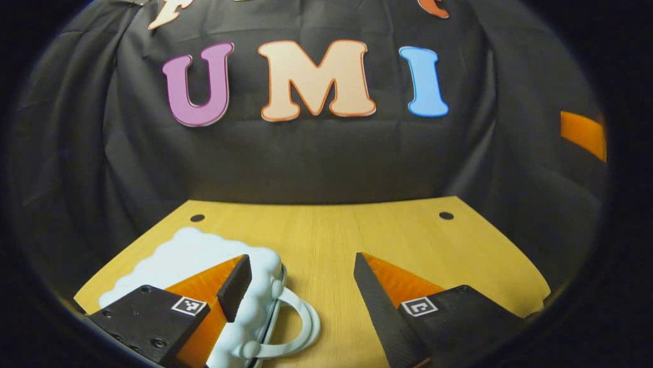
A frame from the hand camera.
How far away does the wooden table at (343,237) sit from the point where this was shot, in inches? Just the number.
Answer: 19.2
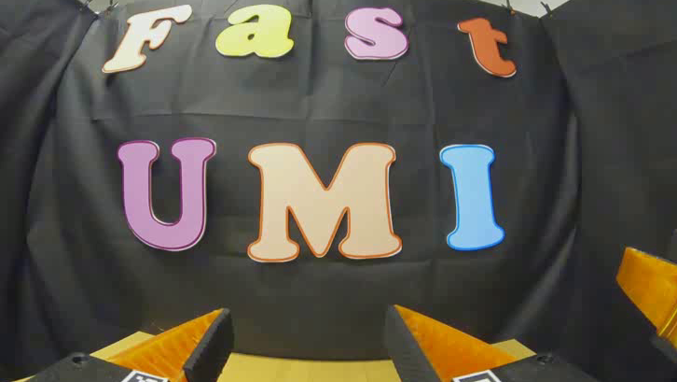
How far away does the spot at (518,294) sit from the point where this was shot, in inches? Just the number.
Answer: 25.5
